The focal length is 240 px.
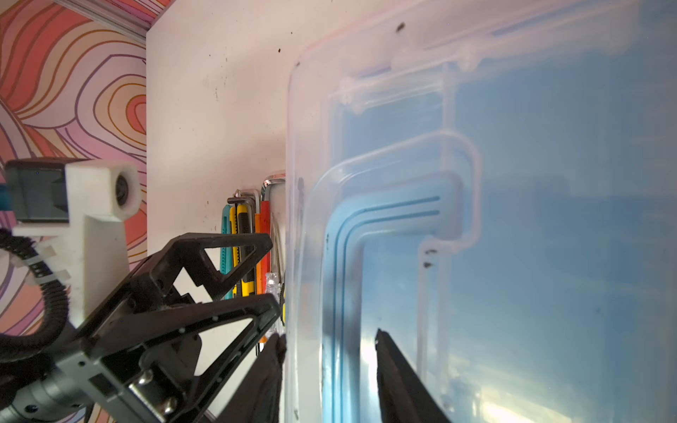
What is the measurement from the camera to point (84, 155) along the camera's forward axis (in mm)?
527

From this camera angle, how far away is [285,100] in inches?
11.43

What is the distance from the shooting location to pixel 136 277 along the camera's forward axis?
0.160 metres

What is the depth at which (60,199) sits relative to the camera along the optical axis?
4.94 inches

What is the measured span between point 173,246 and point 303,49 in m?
0.238

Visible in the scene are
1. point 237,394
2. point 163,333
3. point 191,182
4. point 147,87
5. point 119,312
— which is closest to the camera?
point 237,394

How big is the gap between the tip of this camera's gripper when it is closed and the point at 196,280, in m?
0.170

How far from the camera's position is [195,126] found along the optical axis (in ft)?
1.392

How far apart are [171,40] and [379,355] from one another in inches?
24.99

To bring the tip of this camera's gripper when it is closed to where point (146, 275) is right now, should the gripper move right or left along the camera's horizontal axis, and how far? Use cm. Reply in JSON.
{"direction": "left", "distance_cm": 12.0}

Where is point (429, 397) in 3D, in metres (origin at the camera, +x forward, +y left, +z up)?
(0.062, -0.027, -0.046)

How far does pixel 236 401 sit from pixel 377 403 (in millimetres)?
152

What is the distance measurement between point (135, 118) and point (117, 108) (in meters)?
0.038

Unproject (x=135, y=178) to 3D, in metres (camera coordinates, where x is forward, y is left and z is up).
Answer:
(0.158, 0.126, 0.020)

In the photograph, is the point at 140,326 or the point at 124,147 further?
the point at 124,147

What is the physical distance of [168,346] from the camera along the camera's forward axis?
0.127 m

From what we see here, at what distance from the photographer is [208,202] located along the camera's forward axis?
39.9cm

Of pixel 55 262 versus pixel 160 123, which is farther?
pixel 160 123

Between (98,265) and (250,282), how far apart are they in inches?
7.36

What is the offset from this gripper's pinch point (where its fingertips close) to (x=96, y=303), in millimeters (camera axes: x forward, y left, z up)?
(48, 137, -2)

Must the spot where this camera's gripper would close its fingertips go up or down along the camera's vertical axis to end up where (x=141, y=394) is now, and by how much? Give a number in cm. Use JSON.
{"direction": "down", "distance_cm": 3.2}

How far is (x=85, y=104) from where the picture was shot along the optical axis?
20.66 inches

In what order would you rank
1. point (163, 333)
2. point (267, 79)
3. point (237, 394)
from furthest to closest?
point (267, 79), point (163, 333), point (237, 394)

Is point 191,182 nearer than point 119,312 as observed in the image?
No

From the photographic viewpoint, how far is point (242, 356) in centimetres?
13.5

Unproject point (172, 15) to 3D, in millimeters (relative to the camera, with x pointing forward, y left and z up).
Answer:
(479, 309, 372)
